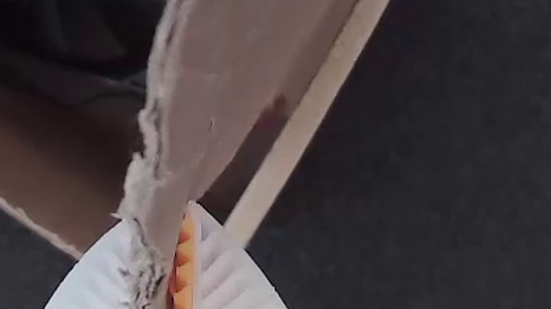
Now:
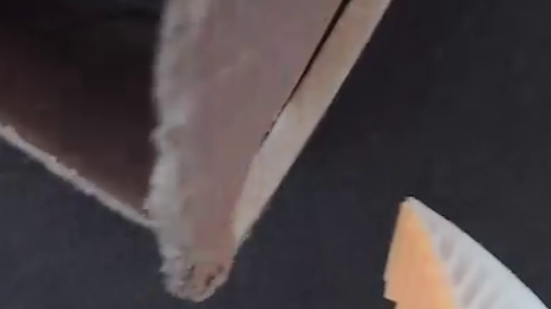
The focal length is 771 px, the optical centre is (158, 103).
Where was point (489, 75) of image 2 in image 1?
[436, 160]
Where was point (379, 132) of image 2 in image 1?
[333, 210]
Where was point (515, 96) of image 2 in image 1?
[461, 179]
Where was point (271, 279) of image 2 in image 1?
out of view
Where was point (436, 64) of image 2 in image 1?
[387, 150]
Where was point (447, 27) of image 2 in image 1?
[399, 116]
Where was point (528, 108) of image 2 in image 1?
[472, 190]
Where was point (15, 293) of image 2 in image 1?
out of view
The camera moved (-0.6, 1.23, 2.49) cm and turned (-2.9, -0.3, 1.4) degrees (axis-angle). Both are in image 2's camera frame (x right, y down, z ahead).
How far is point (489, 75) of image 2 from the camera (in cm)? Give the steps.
Same point in image 1: (436, 160)
Lens distortion: too large to triangulate
Depth by eye ≈ 20.0 cm
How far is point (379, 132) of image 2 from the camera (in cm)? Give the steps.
Same point in image 1: (333, 210)
Lens distortion: too large to triangulate
Depth by eye ≈ 21.1 cm
